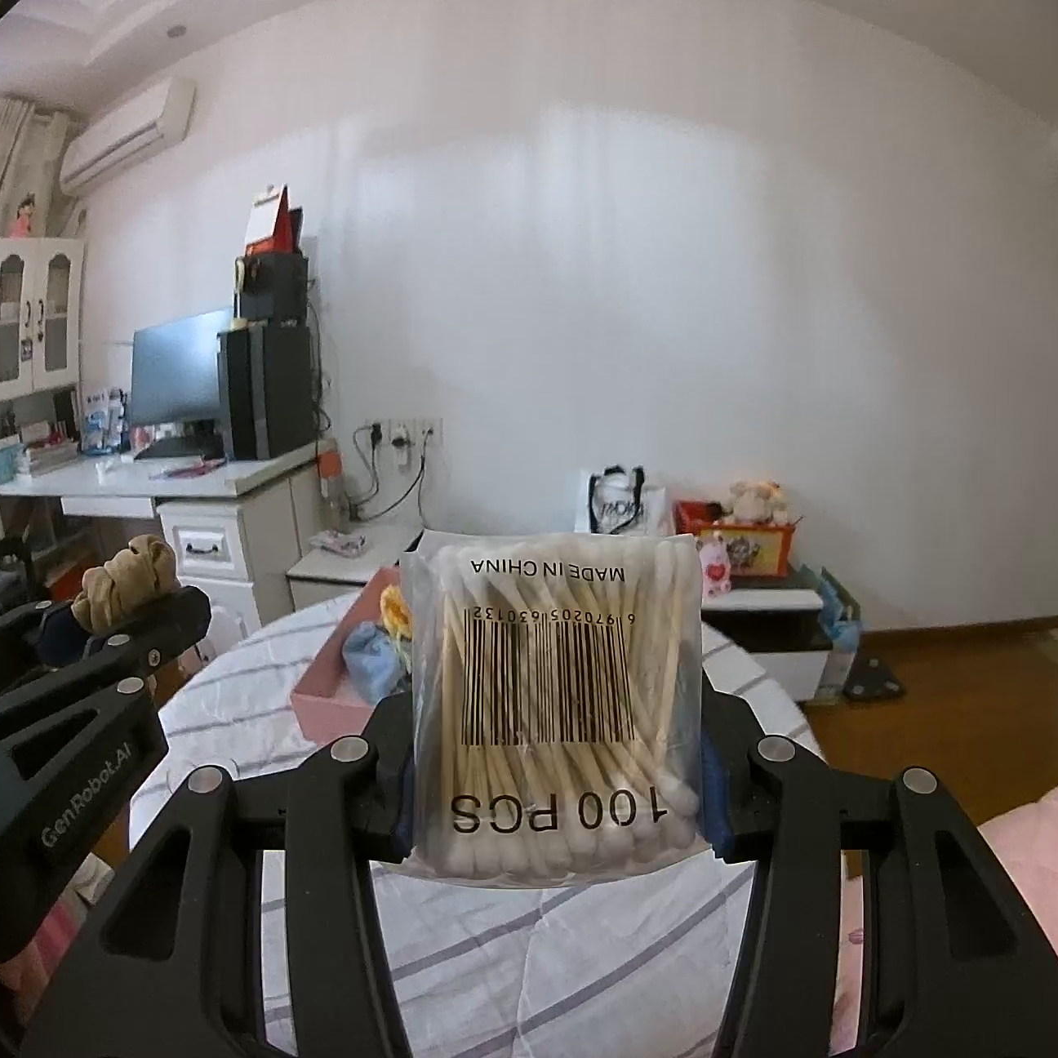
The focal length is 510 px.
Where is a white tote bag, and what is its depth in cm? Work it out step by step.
Location: (616, 503)
Edge pixels: (578, 498), (669, 502)
Apparent size = √((669 − 578)² + (502 − 498)²) = 91 px
Actual size ≈ 28.2 cm
Depth = focal length × actual size / apparent size = 510 × 28.2 / 91 = 158.0 cm
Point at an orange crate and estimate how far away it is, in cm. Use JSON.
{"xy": [757, 547], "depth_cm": 148.1}
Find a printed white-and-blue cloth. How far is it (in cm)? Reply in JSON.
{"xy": [571, 941], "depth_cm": 22.1}
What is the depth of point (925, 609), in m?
1.78
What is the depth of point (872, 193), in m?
1.24
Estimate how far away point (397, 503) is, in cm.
171.3
